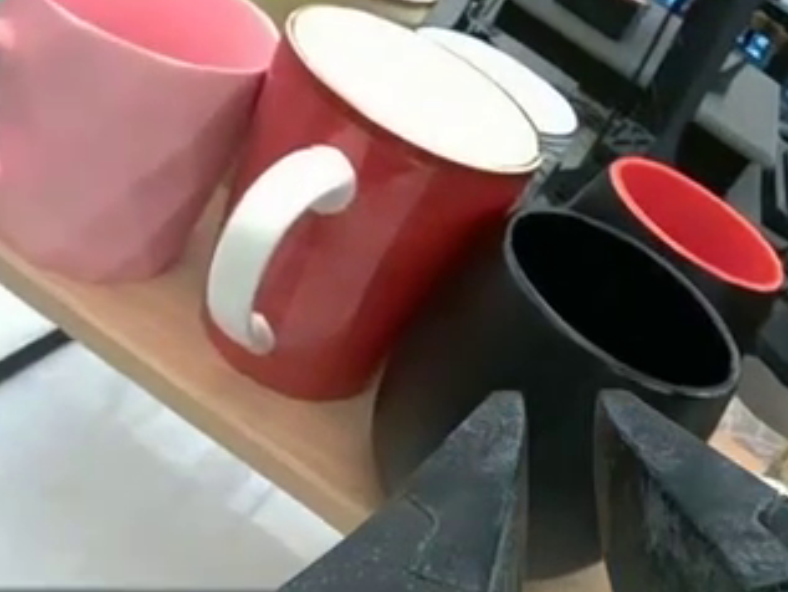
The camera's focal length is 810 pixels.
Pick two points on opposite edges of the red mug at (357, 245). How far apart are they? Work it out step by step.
Real span ≈ 14.1 cm
Edges: (303, 397), (430, 41)
Span in pixels = √((430 - 303)² + (397 - 41)²) = 378 px
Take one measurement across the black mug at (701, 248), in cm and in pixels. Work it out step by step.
Real span ≈ 8.6 cm
Edges: (606, 169), (769, 304)
Span in pixels = √((769 - 606)² + (304 - 169)²) = 212 px
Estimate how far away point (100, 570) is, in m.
0.377
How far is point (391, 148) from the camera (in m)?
0.235
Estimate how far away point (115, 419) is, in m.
0.442
